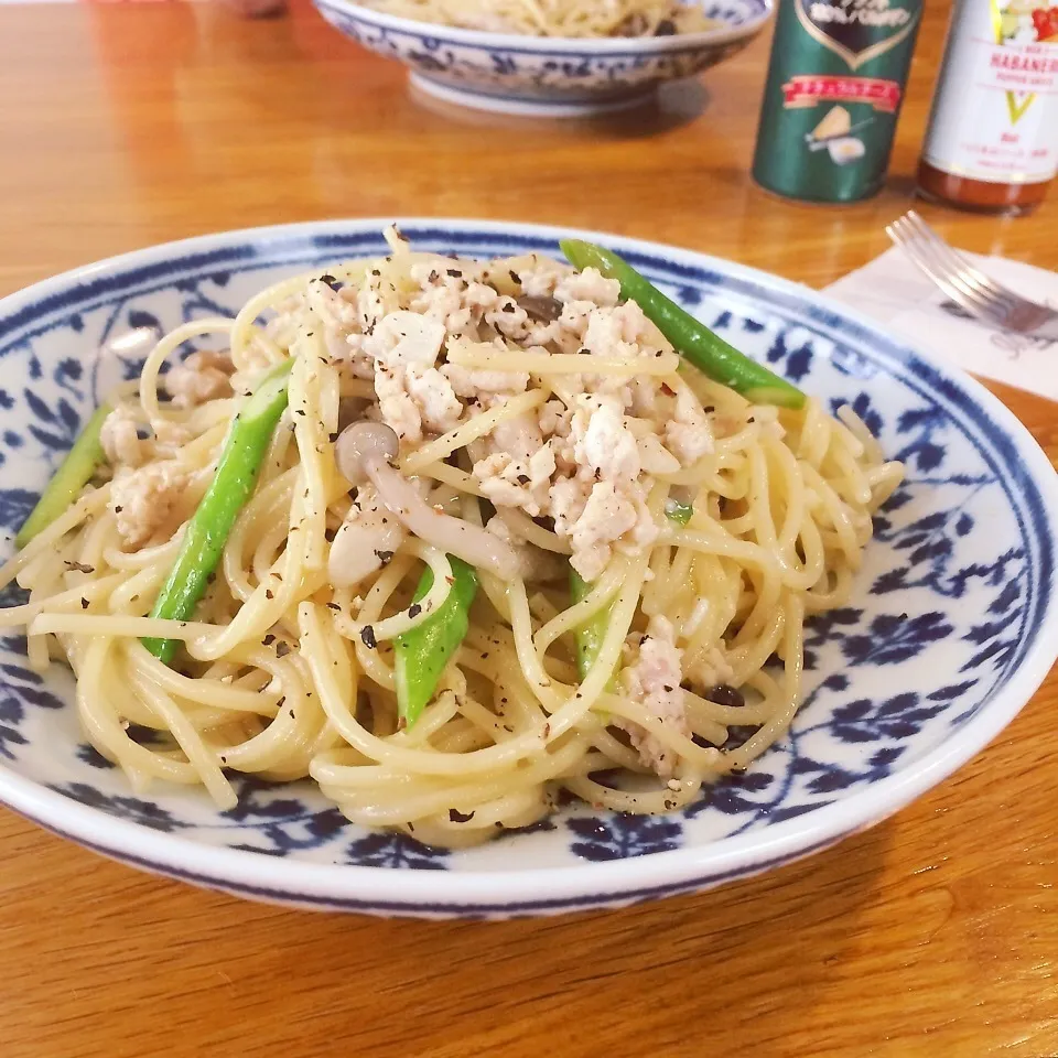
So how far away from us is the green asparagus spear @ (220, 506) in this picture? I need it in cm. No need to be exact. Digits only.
31
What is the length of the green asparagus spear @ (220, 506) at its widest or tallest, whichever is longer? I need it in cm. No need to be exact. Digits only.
6
